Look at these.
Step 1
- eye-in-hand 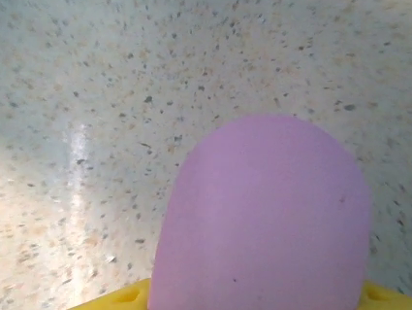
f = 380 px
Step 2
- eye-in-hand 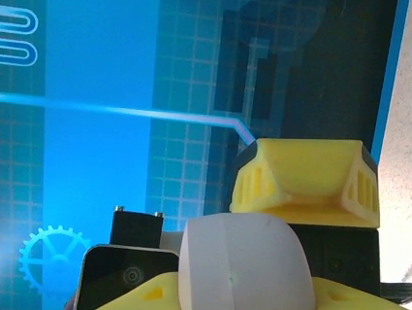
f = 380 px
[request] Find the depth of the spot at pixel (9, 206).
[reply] 0.741 meters.
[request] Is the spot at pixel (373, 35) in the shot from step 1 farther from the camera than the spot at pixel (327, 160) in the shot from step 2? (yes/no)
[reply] Yes.
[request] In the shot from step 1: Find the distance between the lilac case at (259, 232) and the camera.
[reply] 0.069 meters.
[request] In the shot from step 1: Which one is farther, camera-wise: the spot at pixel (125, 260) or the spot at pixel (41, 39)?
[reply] The spot at pixel (41, 39).
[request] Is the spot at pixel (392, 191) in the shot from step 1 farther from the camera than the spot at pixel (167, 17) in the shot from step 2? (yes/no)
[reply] No.
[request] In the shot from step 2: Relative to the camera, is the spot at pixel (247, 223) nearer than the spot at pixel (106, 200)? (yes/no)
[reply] Yes.
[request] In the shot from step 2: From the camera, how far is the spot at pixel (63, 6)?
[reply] 0.671 meters.
